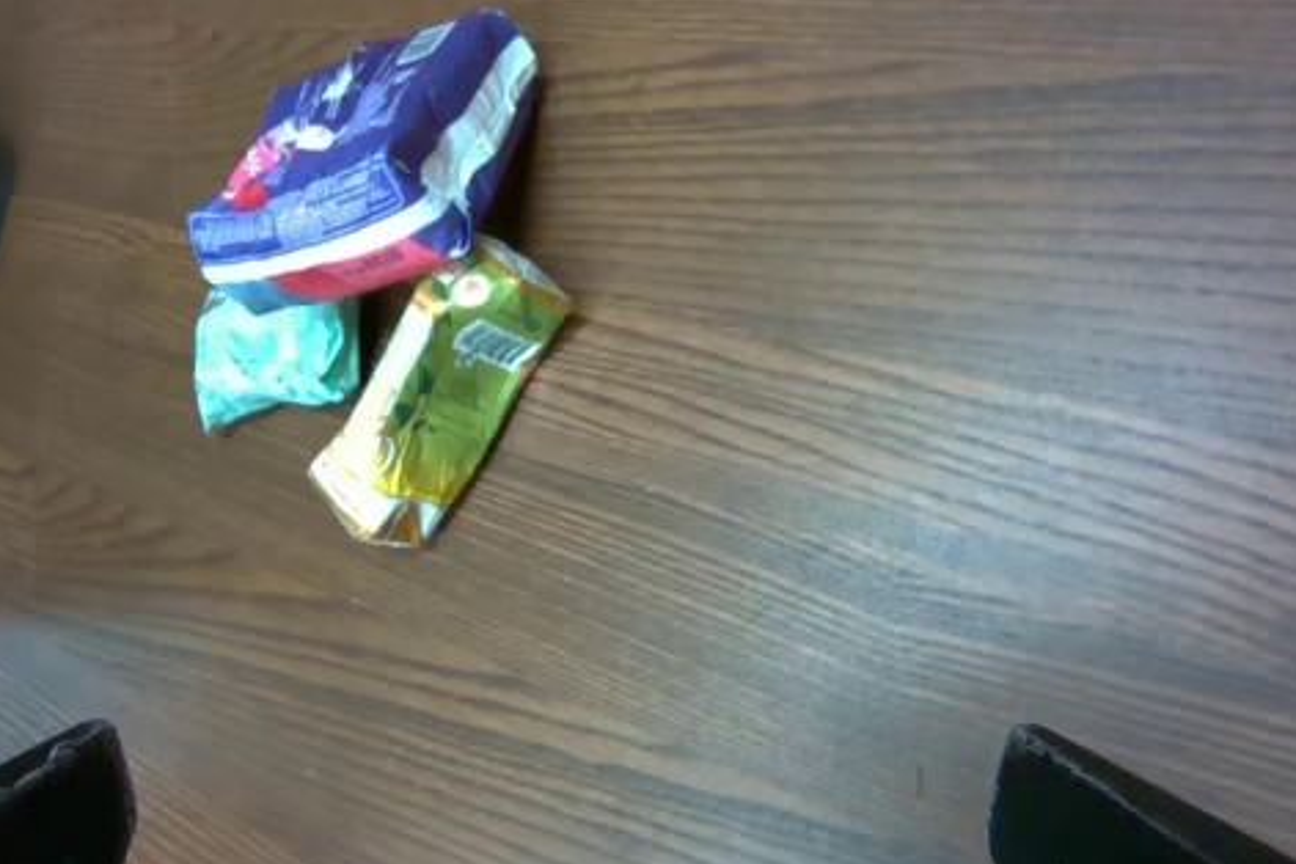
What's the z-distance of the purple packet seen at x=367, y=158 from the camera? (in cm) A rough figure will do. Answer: 33 centimeters
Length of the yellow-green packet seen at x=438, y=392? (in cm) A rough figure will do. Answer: 13 centimeters
